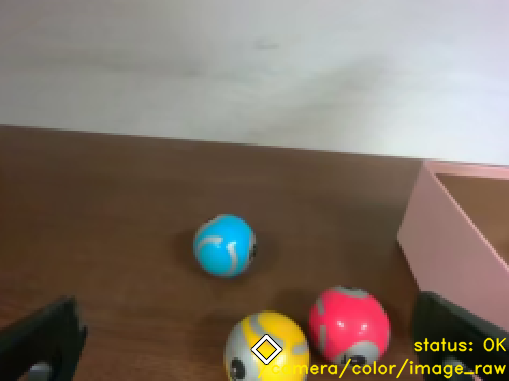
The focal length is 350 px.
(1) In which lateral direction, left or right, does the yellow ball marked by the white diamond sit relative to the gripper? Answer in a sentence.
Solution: The yellow ball marked by the white diamond is positioned to the gripper's right.
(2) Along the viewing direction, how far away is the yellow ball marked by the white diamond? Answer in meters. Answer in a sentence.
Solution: Relative to the camera, the yellow ball marked by the white diamond sits at a depth of 0.221 meters.
